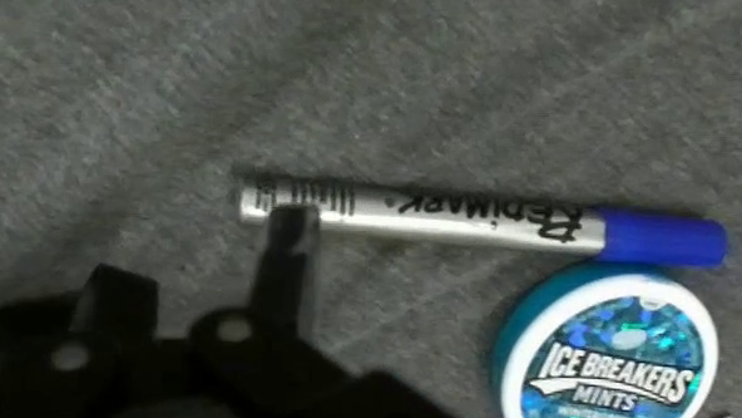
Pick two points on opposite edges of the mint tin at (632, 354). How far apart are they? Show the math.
Physical size ≈ 7.9 cm
Edge pixels: (489, 358), (717, 353)
Apparent size = sqrt((717 - 489)^2 + (358 - 353)^2) = 228 px
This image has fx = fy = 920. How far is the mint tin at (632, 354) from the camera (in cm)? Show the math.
Depth = focal length * physical size / apparent size = 920 * 7.9 / 228 = 31.9 cm
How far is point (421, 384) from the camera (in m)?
0.317
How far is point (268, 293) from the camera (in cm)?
12.8
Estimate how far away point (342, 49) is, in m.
0.267
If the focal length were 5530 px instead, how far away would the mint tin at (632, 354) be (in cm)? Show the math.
Depth = focal length * physical size / apparent size = 5530 * 7.9 / 228 = 191.6 cm
